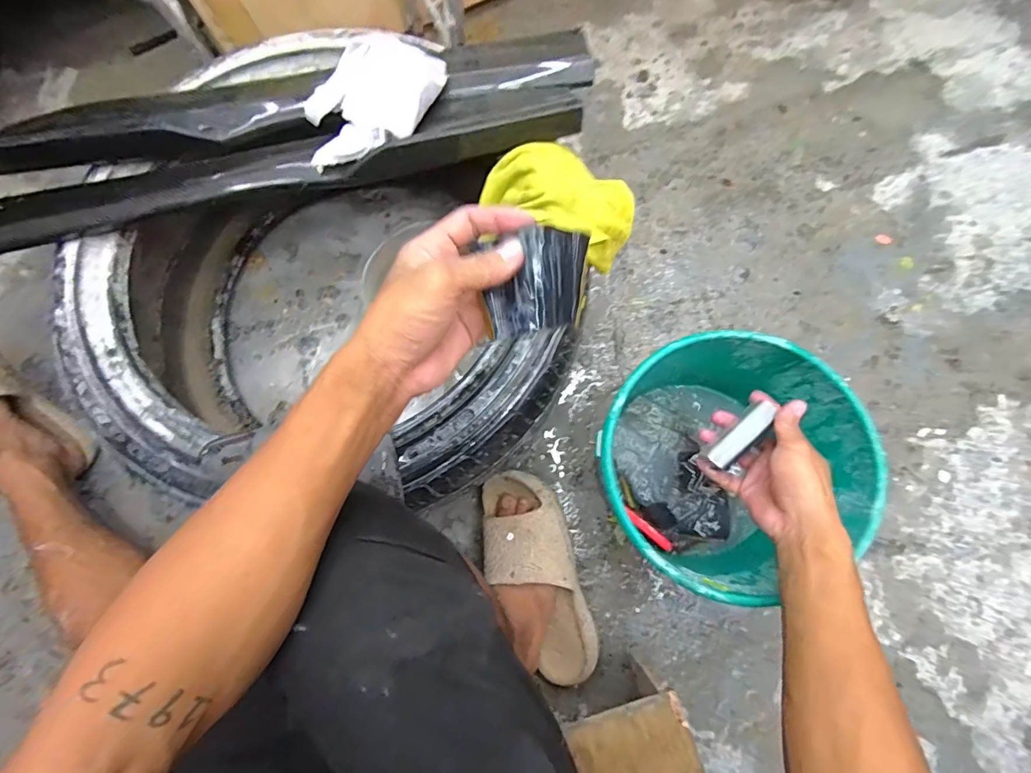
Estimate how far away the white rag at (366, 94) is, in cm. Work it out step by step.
Opposite edges: (413, 45), (318, 172)
Physical span: about 18.3 cm
Apparent span = sqrt((413 - 318)^2 + (172 - 45)^2) = 159 px
Focal length: about 460 px
Distance = focal length * physical span / apparent span = 460 * 18.3 / 159 = 52.9 cm
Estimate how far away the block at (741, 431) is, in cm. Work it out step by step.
Opposite edges: (712, 465), (776, 403)
Physical span: about 9.2 cm
Apparent span = sqrt((776 - 712)^2 + (465 - 403)^2) = 89 px
Distance = focal length * physical span / apparent span = 460 * 9.2 / 89 = 47.6 cm
